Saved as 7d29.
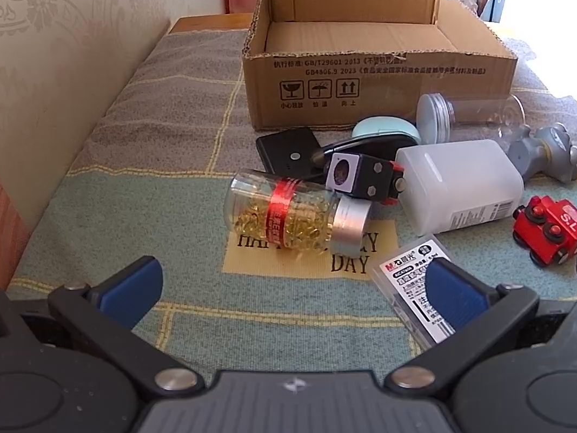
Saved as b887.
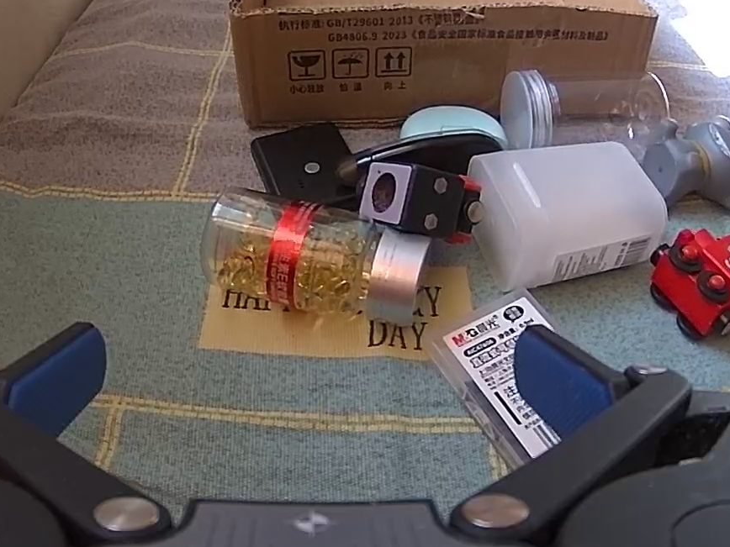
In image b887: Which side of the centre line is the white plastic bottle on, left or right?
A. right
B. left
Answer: A
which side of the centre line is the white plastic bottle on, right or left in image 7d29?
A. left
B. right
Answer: B
